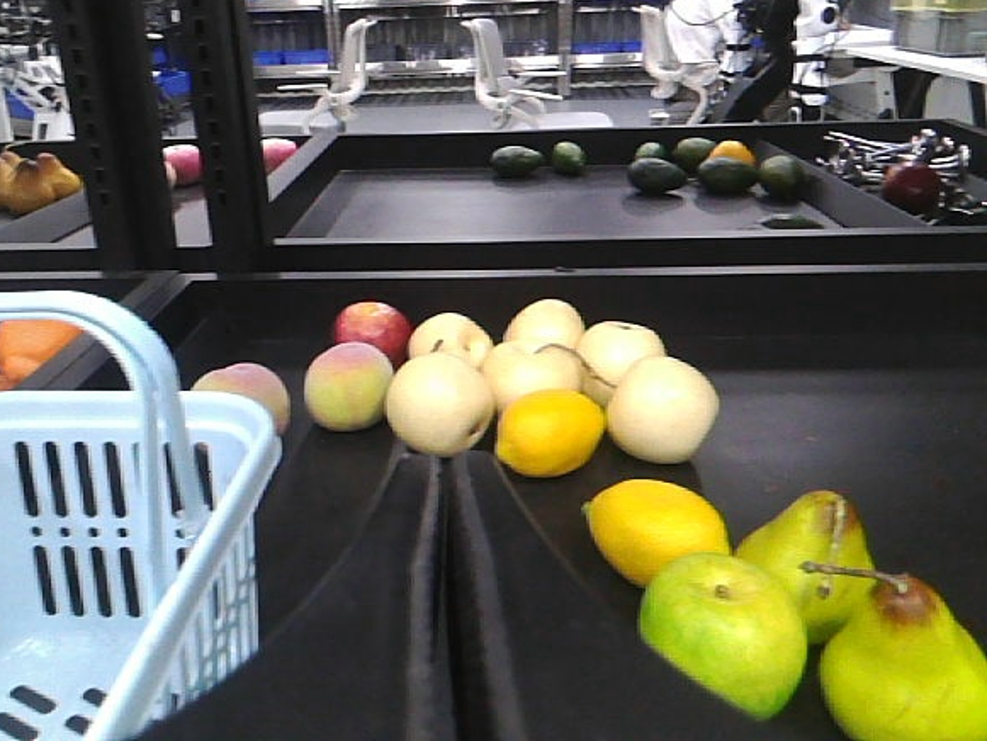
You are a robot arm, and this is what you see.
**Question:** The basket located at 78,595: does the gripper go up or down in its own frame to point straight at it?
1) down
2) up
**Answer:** 1

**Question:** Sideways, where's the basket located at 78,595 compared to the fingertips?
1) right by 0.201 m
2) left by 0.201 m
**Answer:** 2

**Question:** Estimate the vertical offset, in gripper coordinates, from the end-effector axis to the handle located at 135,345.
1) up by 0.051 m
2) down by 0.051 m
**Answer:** 2

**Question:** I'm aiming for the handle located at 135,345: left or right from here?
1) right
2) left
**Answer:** 2

